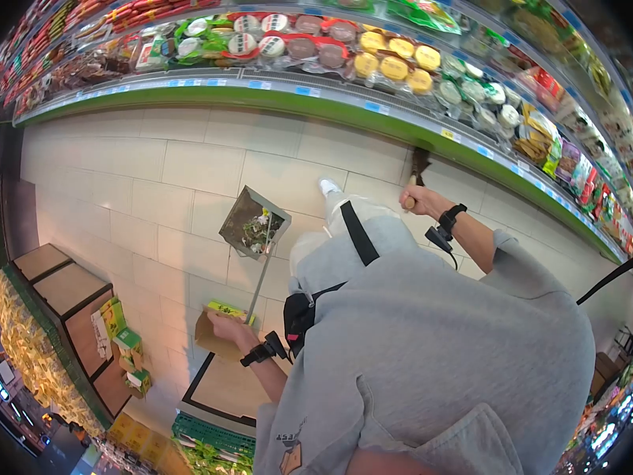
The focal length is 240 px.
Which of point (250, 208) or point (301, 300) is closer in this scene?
point (301, 300)

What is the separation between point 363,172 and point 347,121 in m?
0.308

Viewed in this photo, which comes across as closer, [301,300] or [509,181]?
[301,300]

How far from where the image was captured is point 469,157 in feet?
3.619

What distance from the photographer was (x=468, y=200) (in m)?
1.305

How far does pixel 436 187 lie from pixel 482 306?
52.01 inches

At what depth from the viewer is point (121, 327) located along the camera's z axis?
180.4 cm

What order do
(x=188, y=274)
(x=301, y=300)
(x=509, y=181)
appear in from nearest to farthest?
(x=301, y=300), (x=509, y=181), (x=188, y=274)

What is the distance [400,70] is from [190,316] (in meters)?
2.096

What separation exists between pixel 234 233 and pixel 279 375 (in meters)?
0.773

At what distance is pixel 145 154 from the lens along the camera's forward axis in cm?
143.1

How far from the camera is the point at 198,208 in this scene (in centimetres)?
146.2

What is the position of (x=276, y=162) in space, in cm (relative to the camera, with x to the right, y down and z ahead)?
(-22.8, -43.4, 135.2)

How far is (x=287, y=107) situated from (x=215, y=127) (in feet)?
1.654

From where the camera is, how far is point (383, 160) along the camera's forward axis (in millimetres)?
1286

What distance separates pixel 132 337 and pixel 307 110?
2.495 m

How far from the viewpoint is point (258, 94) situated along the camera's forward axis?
112.9cm

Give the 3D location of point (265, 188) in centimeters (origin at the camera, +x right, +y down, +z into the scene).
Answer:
(-29.9, -29.0, 140.3)

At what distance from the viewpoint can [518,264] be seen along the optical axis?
21.7 centimetres

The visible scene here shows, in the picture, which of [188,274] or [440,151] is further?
[188,274]

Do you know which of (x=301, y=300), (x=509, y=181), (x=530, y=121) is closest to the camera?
(x=301, y=300)

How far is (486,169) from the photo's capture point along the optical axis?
1090mm

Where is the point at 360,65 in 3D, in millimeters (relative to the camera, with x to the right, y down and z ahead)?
(158, -609, 700)
